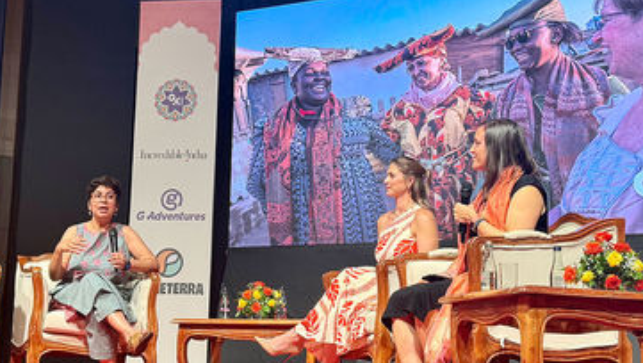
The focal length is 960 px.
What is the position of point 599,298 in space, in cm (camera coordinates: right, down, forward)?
(91, 39, 320)

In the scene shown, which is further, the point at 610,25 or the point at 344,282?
the point at 610,25

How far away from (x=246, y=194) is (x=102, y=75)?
1.70m

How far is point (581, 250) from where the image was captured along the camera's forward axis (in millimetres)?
3727

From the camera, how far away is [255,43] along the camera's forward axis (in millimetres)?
8078

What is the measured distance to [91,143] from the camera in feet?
26.7

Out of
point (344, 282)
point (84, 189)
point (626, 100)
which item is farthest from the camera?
point (84, 189)

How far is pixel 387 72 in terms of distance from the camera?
7.57 metres

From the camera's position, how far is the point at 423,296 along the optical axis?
13.3 feet

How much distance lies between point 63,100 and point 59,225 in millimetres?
1076

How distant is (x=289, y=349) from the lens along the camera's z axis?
5051mm

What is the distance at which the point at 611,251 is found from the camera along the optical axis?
3448 mm

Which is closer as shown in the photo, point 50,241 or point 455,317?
point 455,317

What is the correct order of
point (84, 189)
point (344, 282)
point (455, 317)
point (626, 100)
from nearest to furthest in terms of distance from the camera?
1. point (455, 317)
2. point (344, 282)
3. point (626, 100)
4. point (84, 189)

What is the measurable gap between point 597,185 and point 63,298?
373cm

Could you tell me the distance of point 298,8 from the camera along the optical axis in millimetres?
7993

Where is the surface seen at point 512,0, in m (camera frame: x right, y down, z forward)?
(1.41, -1.34, 7.22)

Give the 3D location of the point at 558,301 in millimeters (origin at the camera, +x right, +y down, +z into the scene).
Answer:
(769, 393, 3158)

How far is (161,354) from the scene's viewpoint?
25.3ft

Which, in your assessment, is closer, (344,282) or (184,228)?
(344,282)

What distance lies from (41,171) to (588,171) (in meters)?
4.34

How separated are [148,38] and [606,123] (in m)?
3.86

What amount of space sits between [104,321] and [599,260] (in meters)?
2.76
